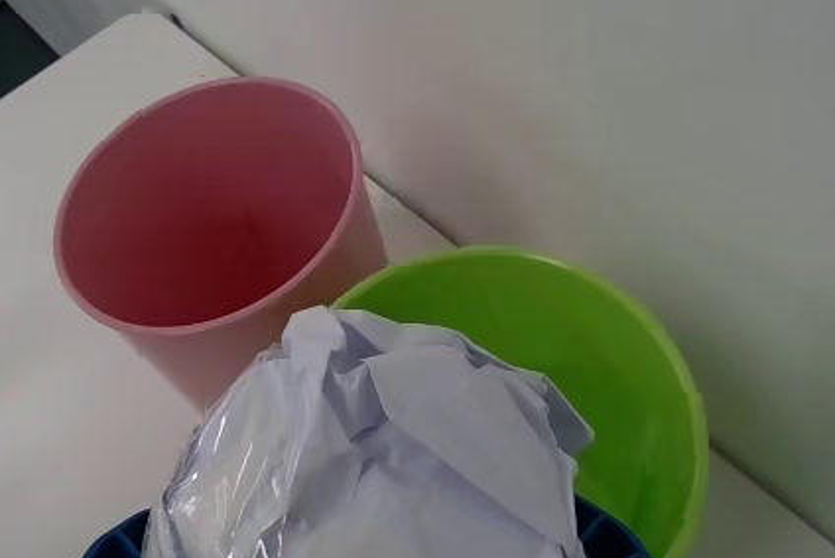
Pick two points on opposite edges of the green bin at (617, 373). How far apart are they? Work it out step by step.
Real size ≈ 14.3 cm
Edges: (428, 256), (706, 482)
Size in pixels = sqrt((706 - 428)^2 + (482 - 256)^2) = 358 px
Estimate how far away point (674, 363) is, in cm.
29.1
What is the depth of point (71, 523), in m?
0.553
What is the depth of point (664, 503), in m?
0.306
